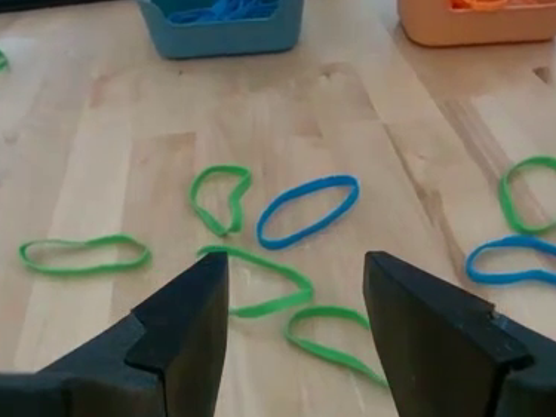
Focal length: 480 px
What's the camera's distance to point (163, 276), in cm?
26.9 centimetres.
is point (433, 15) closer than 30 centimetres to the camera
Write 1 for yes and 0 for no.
0
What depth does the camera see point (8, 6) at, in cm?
54.4 centimetres.
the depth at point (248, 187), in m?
0.317 metres.
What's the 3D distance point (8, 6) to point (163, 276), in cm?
46.7 centimetres.
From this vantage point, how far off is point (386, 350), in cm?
9.6 centimetres.
